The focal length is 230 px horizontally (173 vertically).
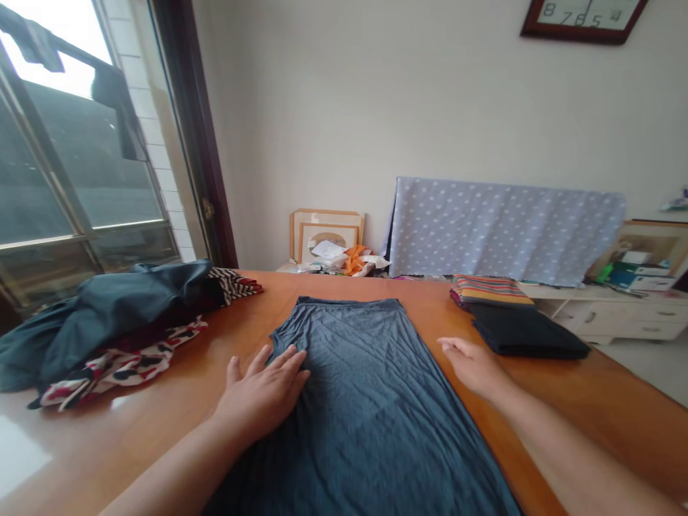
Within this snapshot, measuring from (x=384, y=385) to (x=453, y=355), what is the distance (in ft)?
0.432

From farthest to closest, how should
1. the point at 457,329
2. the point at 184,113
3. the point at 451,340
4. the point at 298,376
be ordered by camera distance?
the point at 184,113 > the point at 457,329 > the point at 451,340 > the point at 298,376

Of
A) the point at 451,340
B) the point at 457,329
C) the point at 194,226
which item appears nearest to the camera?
the point at 451,340

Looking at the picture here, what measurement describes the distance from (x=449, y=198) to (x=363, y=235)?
59.9 cm

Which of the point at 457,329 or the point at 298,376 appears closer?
the point at 298,376

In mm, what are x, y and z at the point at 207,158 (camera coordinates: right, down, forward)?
(-656, -639, 1212)

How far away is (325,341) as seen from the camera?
475mm

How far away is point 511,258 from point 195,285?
63.48 inches

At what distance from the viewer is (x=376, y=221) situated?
151.4 centimetres

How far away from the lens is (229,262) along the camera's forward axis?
1552 millimetres

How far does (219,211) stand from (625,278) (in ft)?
9.030

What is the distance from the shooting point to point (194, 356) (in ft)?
1.492

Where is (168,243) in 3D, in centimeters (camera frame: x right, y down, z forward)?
(-130.8, -14.4, 186.5)

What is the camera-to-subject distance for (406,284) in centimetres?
79.6

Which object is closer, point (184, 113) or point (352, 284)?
point (352, 284)

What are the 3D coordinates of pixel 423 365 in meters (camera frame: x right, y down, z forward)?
(0.150, 0.267, 0.402)

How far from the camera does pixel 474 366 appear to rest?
30.0 cm

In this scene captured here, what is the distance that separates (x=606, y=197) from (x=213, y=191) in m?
2.108

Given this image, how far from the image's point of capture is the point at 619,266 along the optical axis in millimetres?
1503

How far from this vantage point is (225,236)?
1.421 metres

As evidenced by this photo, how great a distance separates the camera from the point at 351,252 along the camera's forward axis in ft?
4.572

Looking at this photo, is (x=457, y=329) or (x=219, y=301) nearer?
(x=457, y=329)

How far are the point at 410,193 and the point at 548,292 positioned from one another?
1.282m
